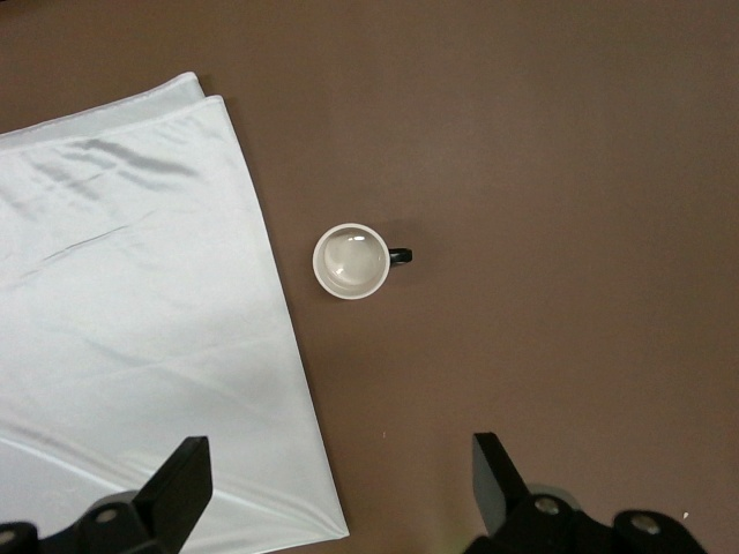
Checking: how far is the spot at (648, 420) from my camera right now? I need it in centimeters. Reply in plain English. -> Relative to the camera, the spot at (648, 420) sits at a depth of 68 cm.
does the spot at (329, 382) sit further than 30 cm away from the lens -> yep
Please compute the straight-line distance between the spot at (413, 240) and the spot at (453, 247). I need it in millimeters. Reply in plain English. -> From the spot at (413, 240) to the spot at (453, 247) it is 57 mm.
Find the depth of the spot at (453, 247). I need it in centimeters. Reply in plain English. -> The camera is separated from the spot at (453, 247) by 64 cm.
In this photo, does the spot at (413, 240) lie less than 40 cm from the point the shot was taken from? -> nope
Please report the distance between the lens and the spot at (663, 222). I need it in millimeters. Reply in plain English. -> The distance between the lens and the spot at (663, 222) is 634 mm.
